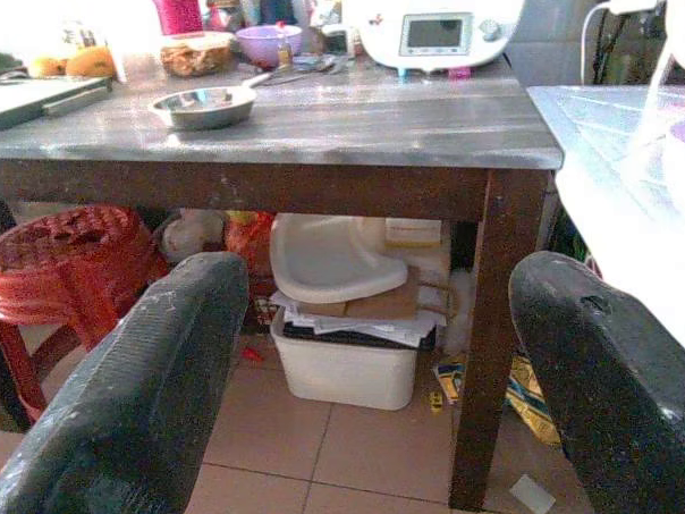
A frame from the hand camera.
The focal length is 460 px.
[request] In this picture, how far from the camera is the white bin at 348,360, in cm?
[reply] That's 98.3 centimeters.
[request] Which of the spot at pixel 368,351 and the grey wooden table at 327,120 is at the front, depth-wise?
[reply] The grey wooden table at 327,120 is closer to the camera.
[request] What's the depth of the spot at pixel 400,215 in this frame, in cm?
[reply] 54.5 centimeters.
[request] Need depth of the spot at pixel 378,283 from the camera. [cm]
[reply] Approximately 99.7 centimeters.
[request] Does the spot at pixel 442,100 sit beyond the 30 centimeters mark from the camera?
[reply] yes
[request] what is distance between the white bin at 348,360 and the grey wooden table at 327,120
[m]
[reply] The distance is about 0.559 meters.
